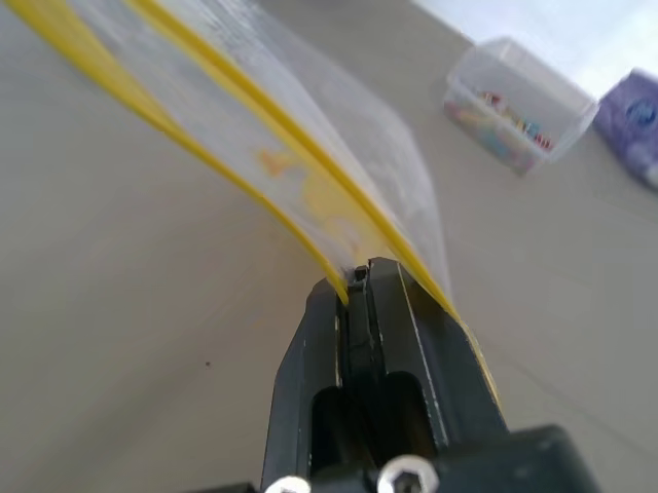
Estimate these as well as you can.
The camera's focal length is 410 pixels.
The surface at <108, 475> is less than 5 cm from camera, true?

No.

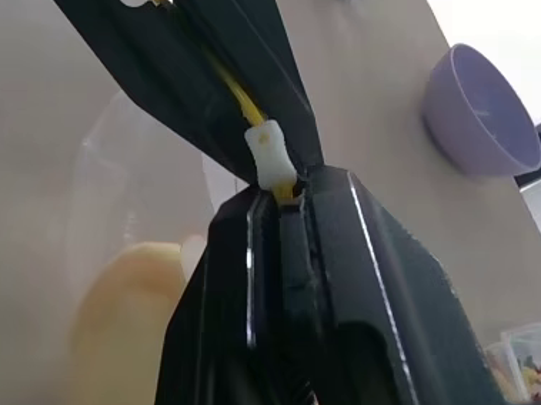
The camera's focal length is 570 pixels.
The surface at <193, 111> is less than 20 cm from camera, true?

Yes.

